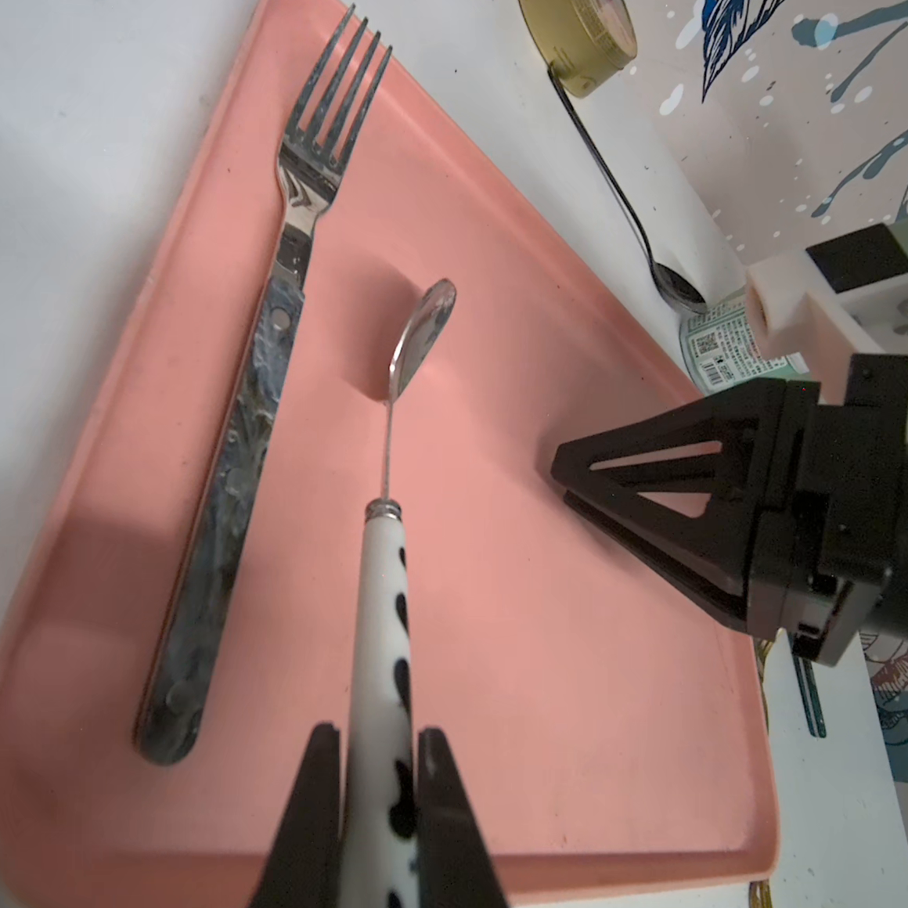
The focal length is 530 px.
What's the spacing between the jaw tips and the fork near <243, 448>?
Roughly 3in
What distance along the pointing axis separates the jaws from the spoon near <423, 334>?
Roughly 4in
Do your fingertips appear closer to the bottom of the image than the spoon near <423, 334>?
Yes
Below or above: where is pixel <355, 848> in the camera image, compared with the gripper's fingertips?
Below
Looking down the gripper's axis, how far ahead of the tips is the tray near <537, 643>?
Roughly 3in
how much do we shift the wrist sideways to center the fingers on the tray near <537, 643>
2in to the right
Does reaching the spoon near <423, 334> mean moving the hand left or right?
Right
